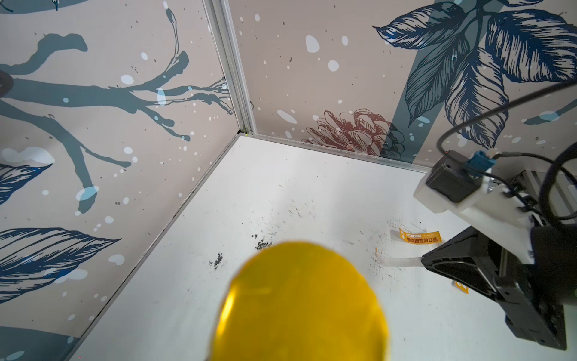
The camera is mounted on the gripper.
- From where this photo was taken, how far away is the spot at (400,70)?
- Approximately 15.8 in.
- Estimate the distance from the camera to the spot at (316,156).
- Approximately 21.5 in.
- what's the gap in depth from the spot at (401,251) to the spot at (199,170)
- Approximately 6.6 in.
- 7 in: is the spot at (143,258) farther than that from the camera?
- Yep.
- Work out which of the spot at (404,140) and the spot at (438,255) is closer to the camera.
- The spot at (438,255).
